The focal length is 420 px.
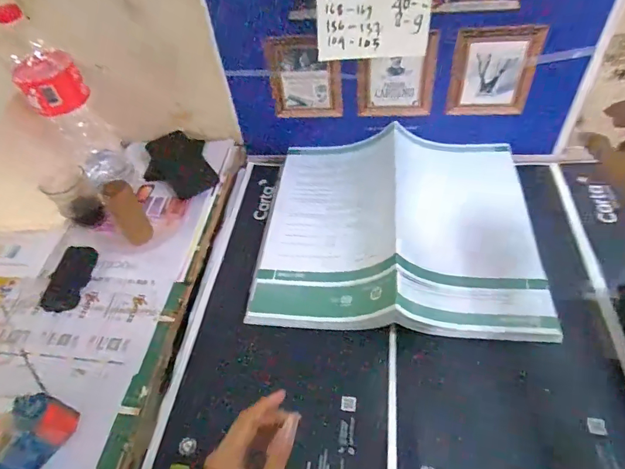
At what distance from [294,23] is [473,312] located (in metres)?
0.523

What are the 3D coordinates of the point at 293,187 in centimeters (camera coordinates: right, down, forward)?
(-3.3, -8.1, 73.3)

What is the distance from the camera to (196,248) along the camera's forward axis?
0.666 m

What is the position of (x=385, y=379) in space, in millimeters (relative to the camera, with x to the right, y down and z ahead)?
(94, 185, 538)

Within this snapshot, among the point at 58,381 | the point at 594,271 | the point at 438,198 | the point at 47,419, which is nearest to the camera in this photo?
the point at 47,419

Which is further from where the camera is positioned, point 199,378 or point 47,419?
point 199,378

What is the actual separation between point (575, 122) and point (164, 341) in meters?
0.737

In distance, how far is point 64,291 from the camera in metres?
0.633

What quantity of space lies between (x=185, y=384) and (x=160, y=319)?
0.312 feet

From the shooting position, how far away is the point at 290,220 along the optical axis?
0.698m

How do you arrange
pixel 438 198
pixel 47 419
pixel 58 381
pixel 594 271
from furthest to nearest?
1. pixel 438 198
2. pixel 594 271
3. pixel 58 381
4. pixel 47 419

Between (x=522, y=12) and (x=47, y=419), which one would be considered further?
(x=522, y=12)

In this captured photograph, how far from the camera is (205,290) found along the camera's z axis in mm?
656

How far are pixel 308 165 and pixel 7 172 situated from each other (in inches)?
24.43

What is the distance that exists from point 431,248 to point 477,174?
18.7 cm

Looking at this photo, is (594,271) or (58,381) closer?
(58,381)

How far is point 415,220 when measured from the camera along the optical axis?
687mm

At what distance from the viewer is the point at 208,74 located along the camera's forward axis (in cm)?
99.4

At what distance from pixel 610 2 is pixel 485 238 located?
36.4 centimetres

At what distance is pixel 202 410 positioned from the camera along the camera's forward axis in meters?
0.532

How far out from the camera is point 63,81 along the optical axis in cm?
62.1

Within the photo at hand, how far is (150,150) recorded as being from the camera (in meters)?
0.844

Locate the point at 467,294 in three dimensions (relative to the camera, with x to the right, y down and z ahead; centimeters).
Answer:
(20.7, 7.9, 56.2)
